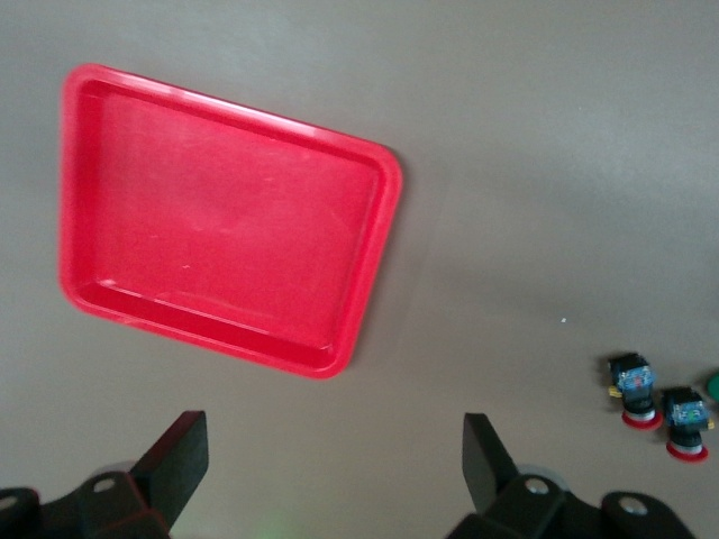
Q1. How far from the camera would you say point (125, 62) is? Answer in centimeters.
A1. Looks like 42.0 cm.

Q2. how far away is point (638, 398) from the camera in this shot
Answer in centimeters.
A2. Close to 46.7 cm.

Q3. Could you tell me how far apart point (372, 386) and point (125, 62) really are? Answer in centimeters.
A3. It's about 43.1 cm.

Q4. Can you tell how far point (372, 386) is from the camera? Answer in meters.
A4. It's 0.522 m away.

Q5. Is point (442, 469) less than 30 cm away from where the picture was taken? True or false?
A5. False.

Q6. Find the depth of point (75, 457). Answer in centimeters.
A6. Roughly 60.1 cm from the viewpoint.

